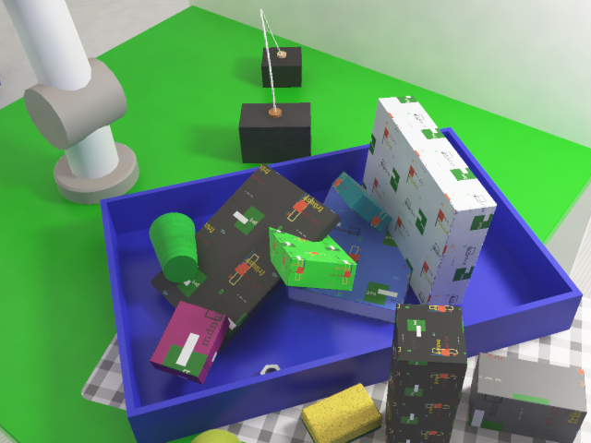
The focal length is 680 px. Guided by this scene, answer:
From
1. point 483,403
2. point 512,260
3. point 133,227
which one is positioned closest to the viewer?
point 483,403

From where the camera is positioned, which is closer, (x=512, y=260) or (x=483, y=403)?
(x=483, y=403)

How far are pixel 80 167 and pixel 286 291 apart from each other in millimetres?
433

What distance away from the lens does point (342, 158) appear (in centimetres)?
114.8

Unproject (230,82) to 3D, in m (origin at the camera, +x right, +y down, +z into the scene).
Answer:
(-0.138, -0.295, 1.452)

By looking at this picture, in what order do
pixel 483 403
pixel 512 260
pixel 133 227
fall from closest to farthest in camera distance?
pixel 483 403
pixel 512 260
pixel 133 227

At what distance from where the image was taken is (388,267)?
1.007 meters

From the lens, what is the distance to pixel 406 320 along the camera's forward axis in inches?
27.92

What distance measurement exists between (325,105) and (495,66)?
334mm

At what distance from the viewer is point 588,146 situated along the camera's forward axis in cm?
124.8

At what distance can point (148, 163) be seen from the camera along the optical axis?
1260 mm

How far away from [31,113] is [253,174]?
15.12 inches

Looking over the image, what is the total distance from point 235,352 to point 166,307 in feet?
0.438

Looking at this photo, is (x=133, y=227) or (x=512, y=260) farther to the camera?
(x=133, y=227)

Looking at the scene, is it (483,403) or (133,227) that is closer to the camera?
(483,403)

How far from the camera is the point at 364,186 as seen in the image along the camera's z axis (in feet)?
3.735

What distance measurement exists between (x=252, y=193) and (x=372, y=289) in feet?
0.748

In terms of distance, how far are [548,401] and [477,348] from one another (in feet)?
0.460

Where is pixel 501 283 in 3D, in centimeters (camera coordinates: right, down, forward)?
(30.7, 9.3, 101.5)

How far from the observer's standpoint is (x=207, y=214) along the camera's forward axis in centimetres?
114.6

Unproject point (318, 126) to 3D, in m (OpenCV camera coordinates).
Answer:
(0.044, -0.183, 1.325)

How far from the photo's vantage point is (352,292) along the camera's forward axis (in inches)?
38.39

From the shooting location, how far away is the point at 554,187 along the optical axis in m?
1.172
